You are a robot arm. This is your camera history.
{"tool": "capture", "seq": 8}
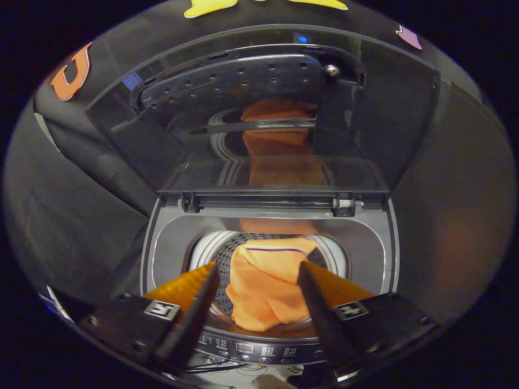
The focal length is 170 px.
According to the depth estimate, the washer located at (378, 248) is 16 centimetres from the camera.
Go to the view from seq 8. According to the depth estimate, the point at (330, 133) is 14 centimetres from the camera.
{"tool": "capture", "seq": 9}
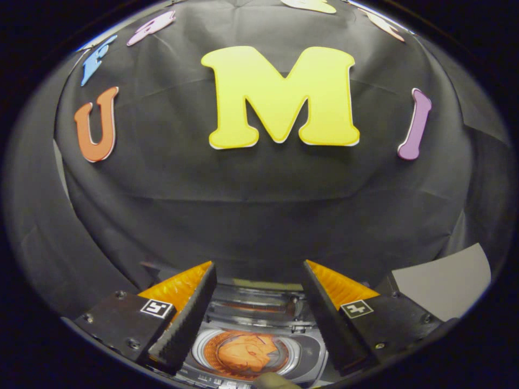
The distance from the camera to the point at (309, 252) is 54 centimetres.
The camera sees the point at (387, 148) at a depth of 37 centimetres.
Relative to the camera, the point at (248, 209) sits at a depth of 48 centimetres.
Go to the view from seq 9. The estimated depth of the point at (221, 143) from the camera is 39 centimetres.
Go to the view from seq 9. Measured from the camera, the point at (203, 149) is 40 centimetres away.
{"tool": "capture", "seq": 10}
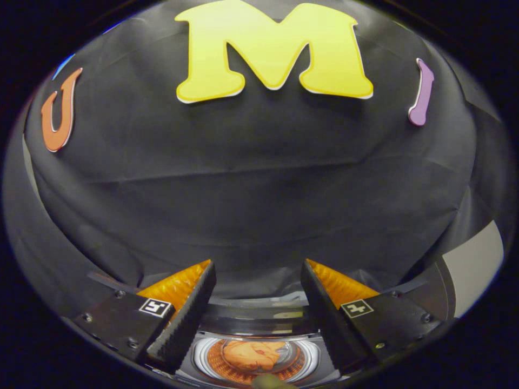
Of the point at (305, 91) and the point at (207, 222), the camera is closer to the point at (305, 91).
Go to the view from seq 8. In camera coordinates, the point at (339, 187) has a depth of 20 centimetres.
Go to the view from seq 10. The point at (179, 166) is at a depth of 34 centimetres.
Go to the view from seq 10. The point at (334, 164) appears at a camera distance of 36 centimetres.
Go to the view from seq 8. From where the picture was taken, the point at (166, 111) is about 13 centimetres away.
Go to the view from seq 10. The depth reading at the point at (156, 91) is 23 centimetres.
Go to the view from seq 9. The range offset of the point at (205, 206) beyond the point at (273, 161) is 7 centimetres.
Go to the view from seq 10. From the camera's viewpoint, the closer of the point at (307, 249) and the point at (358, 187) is the point at (358, 187).
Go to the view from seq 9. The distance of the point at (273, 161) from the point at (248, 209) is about 17 centimetres.
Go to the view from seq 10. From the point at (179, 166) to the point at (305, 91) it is 30 centimetres.
